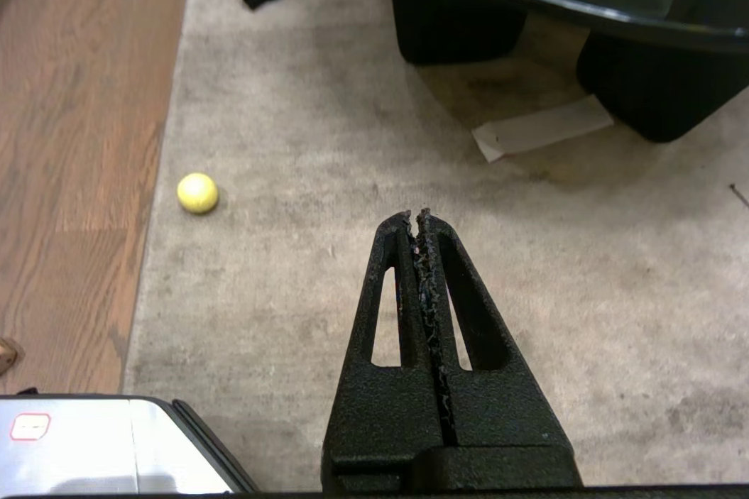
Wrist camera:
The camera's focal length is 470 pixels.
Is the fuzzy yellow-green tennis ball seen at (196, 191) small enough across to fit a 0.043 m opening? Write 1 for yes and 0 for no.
0
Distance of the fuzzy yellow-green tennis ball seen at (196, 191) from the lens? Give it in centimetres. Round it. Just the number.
76
